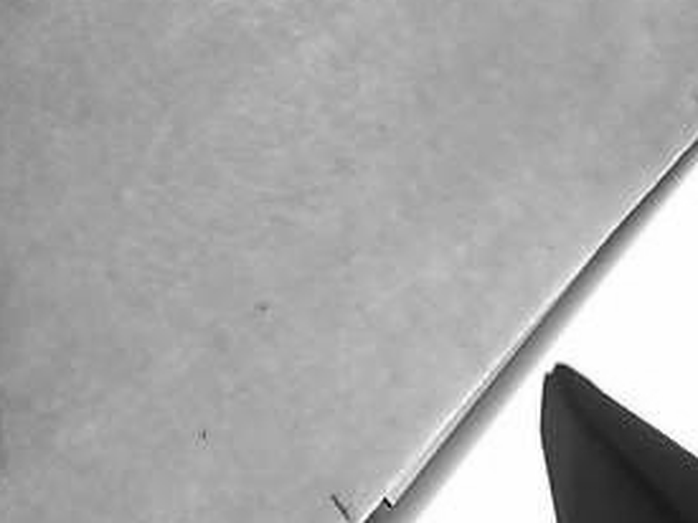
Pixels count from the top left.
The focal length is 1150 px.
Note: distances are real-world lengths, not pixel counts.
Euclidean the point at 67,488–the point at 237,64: 13.6 cm
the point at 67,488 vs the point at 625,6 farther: The point at 625,6
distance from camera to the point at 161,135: 33.7 cm
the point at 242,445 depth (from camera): 32.8 cm
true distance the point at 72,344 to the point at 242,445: 5.6 cm
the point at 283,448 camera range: 33.3 cm
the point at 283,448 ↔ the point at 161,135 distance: 9.7 cm
